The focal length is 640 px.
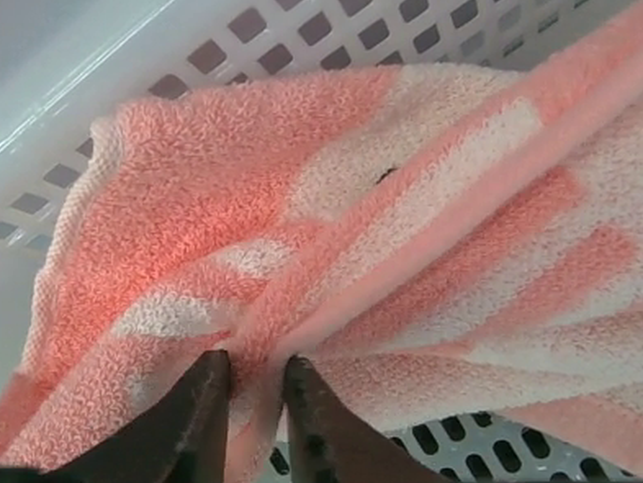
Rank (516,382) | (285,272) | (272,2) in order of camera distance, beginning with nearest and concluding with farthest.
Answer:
(272,2) → (285,272) → (516,382)

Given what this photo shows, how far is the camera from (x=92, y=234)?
14.2 centimetres

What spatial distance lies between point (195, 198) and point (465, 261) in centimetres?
6.3

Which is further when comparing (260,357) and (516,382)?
(516,382)

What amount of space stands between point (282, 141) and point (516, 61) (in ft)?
0.280

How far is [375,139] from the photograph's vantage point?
15.9 cm

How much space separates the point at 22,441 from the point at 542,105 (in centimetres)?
13.4

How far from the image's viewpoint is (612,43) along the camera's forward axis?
141mm

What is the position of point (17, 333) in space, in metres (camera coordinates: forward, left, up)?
(0.157, 0.079, -0.024)

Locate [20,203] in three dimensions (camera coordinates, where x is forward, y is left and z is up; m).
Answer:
(0.138, 0.067, 0.009)

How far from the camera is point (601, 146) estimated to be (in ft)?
0.464

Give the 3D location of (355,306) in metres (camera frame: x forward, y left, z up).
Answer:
(0.143, -0.007, -0.015)

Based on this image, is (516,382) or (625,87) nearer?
(625,87)

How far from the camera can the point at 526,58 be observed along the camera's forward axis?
0.193 m

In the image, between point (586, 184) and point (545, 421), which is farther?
point (545, 421)

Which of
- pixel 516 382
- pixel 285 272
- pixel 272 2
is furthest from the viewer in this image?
pixel 516 382

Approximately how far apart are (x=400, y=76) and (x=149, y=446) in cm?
10.6

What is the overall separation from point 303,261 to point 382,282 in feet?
0.060

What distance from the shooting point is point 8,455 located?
0.133m

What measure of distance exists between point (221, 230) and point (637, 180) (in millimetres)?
92

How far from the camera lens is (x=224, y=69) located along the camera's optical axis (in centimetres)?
13.6

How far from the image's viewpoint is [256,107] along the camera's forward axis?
136mm

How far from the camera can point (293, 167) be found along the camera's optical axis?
15.4 centimetres
